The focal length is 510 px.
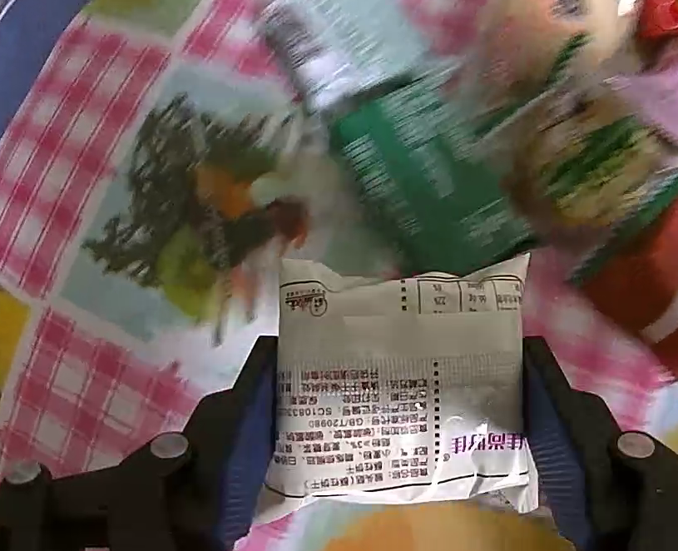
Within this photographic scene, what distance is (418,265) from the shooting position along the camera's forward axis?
169 mm

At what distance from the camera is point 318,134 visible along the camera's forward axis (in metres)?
0.203

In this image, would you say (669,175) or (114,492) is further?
(669,175)

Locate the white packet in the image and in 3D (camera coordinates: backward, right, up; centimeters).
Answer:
(399,387), at (-10.7, 1.3, -2.4)

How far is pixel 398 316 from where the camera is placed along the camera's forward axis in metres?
0.109

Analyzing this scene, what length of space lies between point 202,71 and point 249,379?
16.0 cm

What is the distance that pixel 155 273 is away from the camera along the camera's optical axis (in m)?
0.193

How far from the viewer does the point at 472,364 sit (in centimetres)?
10.8

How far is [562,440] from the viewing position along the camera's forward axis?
8.1cm

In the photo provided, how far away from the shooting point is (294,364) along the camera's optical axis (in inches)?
4.17

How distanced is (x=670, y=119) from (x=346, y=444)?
191 millimetres

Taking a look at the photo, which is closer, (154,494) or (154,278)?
(154,494)

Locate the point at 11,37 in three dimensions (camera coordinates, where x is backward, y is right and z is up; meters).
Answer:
(-0.218, -0.187, 0.123)

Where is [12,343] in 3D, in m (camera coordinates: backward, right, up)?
(-0.186, -0.140, -0.033)

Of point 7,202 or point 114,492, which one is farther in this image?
point 7,202

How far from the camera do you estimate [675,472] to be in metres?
0.064

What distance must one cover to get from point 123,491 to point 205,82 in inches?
7.18
